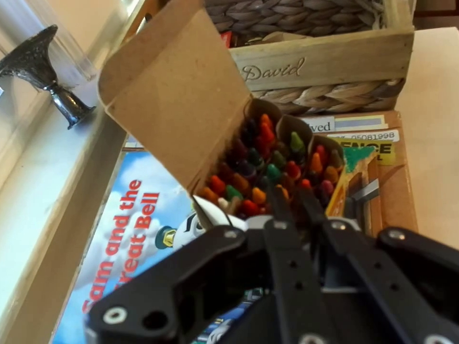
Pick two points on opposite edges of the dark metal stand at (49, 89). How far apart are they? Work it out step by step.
Physical size ~ 9.2 cm
Opposite edges: (16, 48), (76, 123)
Apparent size = sqrt((76 - 16)**2 + (123 - 48)**2) = 96 px
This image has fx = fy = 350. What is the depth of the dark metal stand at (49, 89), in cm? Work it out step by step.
Distance = focal length * physical size / apparent size = 350 * 9.2 / 96 = 33.5 cm
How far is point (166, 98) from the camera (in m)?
0.156
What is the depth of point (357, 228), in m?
0.128
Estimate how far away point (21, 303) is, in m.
0.316
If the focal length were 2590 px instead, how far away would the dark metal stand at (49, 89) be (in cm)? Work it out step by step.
Distance = focal length * physical size / apparent size = 2590 * 9.2 / 96 = 248.2 cm
